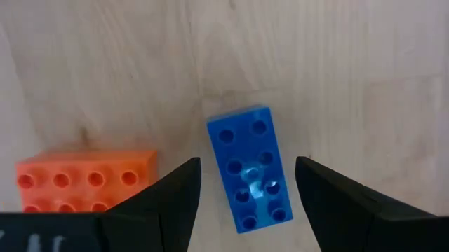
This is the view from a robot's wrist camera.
Prompt: Nudge the orange block at (88, 178) a little rightward in the picture: are the blue block at (252, 171) and the orange block at (88, 178) then further apart or closer together?
A. closer together B. further apart
Response: A

Prompt: If a laser dot intended for the blue block at (252, 171) fell on the orange block at (88, 178), would the dot be off to the left or right of where it should be?
A. right B. left
Response: B

